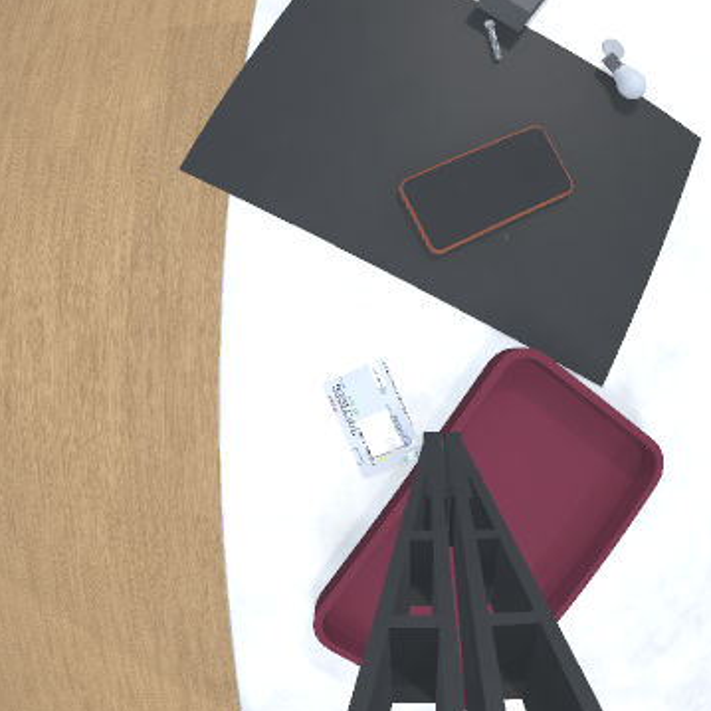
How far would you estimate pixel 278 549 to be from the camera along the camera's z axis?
17.18 inches

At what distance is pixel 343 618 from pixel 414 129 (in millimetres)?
426

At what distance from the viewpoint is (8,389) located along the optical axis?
1201 mm

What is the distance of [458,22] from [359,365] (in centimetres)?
32.6

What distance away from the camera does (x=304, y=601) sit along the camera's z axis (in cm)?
43.7

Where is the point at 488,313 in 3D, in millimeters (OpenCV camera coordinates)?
(108, -34, 431)

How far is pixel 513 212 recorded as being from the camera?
421 millimetres

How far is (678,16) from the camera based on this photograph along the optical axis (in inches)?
16.74

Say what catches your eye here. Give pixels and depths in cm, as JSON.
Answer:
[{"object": "phone", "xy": [484, 189], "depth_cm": 42.1}, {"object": "card", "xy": [373, 418], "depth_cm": 43.3}, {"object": "tray", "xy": [535, 482], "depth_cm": 43.2}, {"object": "bulb", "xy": [626, 78], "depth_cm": 40.2}, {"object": "coin", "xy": [612, 46], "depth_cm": 42.5}, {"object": "bolt", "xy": [494, 38], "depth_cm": 41.9}]

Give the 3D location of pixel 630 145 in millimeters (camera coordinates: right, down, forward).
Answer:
(251, -197, 428)

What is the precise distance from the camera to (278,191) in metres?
0.43

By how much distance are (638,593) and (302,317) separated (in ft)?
1.34

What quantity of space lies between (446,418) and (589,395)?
118 mm

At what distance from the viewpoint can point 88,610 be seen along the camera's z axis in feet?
3.98

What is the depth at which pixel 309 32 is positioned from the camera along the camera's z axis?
16.77 inches
